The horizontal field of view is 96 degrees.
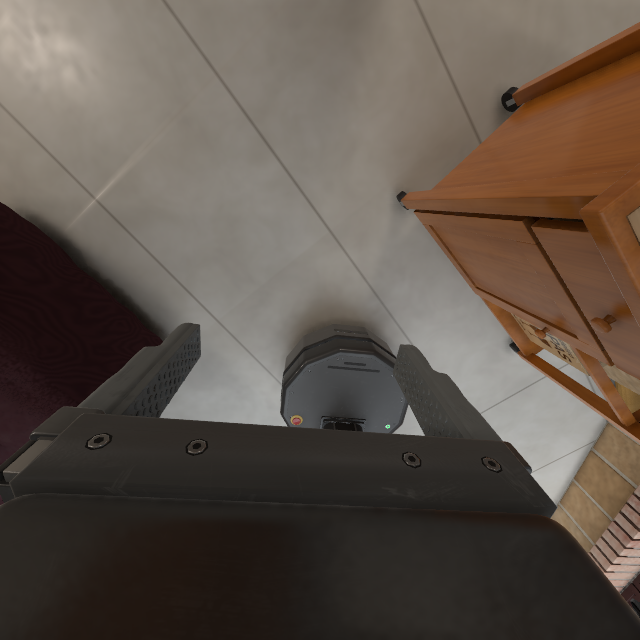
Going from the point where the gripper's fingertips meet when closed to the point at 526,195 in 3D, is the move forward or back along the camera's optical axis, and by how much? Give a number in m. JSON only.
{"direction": "forward", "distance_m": 0.278}

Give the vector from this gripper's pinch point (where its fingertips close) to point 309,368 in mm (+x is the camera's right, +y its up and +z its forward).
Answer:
(-28, -160, 881)

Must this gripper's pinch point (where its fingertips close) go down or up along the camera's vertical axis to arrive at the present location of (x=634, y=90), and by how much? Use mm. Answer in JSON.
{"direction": "up", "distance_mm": 420}

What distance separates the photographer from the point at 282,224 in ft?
3.598

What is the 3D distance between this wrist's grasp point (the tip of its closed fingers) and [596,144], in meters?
0.638

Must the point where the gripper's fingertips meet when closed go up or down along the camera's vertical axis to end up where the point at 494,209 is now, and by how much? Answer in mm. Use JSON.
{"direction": "up", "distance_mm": 226}

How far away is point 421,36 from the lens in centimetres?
90.3

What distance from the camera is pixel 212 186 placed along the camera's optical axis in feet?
3.399

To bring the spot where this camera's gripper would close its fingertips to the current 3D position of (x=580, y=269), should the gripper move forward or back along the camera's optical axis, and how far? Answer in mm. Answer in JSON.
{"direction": "forward", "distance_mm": 296}

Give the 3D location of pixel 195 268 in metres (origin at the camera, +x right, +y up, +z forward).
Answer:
(-0.499, 0.206, 1.145)

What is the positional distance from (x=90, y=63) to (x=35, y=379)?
96.5 centimetres

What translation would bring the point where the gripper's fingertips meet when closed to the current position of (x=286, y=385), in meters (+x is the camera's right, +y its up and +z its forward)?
(-0.115, -0.229, 0.911)

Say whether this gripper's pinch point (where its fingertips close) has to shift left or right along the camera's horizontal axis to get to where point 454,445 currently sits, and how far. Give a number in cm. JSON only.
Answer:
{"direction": "right", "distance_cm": 4.6}

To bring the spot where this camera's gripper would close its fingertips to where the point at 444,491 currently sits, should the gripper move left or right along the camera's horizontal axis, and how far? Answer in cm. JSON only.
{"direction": "right", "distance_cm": 3.8}

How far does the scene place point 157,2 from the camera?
2.771ft

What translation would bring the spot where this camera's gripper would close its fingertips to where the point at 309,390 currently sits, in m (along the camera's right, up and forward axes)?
(-0.029, -0.250, 0.918)

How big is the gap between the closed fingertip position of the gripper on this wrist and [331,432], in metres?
0.090

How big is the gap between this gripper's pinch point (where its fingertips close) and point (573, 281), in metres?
0.572

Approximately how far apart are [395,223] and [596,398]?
0.910 metres

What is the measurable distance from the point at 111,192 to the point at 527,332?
167.6 cm
